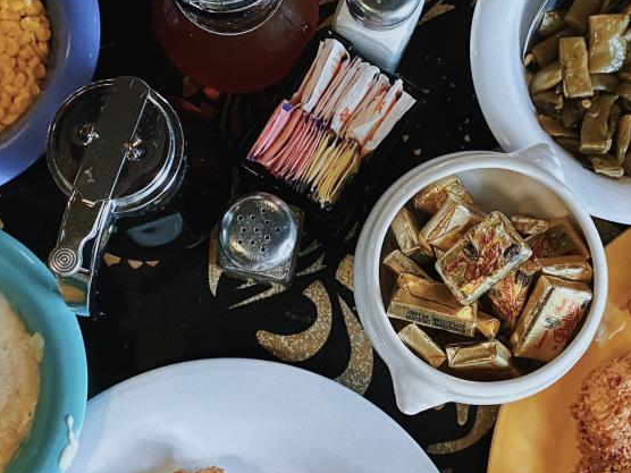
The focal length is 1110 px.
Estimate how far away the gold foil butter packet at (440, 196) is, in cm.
59.3
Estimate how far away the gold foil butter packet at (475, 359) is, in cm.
58.5
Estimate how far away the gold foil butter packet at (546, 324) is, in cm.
57.7
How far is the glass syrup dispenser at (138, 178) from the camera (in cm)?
54.5
